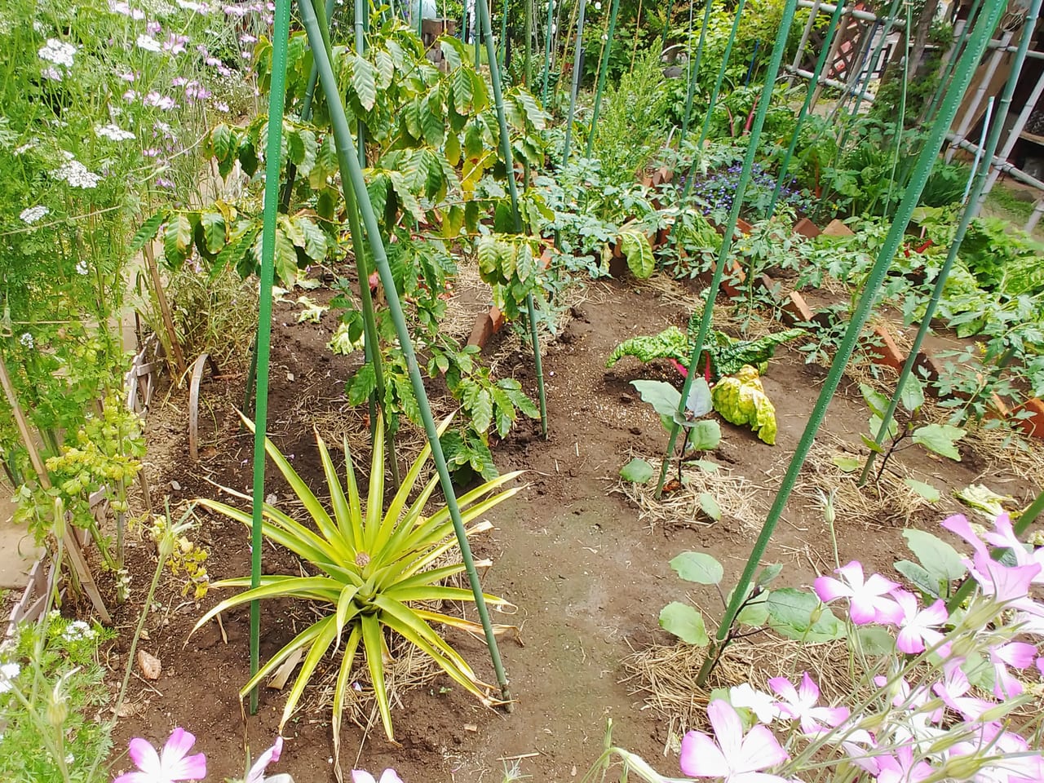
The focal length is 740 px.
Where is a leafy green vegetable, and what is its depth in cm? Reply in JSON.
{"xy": [714, 347], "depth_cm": 221.8}
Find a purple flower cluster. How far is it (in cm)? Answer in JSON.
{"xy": [754, 194], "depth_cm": 295.7}
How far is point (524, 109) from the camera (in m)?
1.589
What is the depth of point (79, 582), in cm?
148.1
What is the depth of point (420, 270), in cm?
156.4
